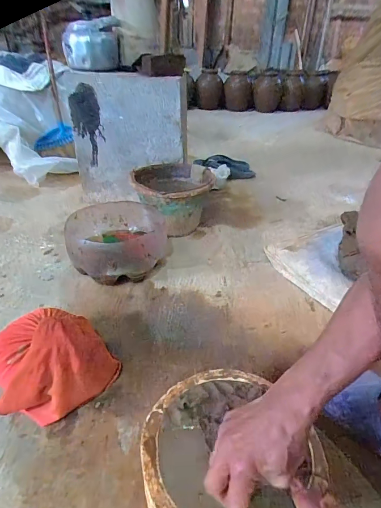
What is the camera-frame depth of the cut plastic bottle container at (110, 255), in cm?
86.6
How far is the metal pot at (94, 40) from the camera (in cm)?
108.7
